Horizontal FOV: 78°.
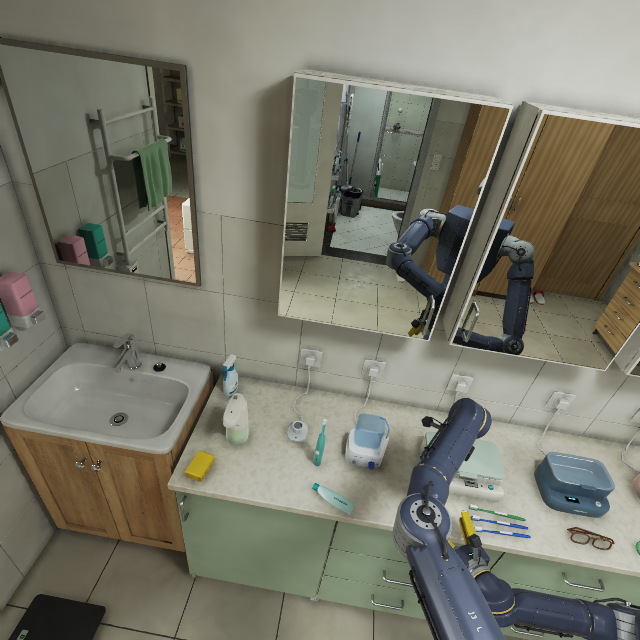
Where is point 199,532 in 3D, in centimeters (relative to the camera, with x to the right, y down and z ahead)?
(-44.6, 78.6, 146.6)

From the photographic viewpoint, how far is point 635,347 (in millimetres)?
1228

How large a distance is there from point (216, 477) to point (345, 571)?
0.65 m

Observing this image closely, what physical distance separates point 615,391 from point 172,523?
5.889 ft

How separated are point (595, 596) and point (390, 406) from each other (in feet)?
3.06

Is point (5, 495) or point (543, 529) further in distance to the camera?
point (5, 495)

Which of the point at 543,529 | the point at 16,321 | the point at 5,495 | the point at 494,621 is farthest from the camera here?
the point at 5,495

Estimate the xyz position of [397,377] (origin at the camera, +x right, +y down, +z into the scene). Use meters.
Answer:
(0.308, 0.229, 1.576)

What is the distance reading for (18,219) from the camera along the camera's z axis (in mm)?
1348

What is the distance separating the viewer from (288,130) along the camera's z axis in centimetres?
110.5

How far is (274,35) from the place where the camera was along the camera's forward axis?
98.4 cm

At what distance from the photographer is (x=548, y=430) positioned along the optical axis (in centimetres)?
163.3

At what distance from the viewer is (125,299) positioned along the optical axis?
1522mm

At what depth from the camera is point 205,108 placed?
1.10m

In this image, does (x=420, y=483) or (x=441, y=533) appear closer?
(x=441, y=533)

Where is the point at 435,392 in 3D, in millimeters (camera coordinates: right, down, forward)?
(465, 292, 1596)

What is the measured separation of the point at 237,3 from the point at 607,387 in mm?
1707

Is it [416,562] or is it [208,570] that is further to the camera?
[208,570]

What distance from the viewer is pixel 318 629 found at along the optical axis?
165.8 cm

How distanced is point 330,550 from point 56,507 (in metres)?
1.16

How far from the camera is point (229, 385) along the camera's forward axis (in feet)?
5.05

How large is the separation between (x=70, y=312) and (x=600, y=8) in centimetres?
189.8

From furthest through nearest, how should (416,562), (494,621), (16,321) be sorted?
(16,321), (416,562), (494,621)
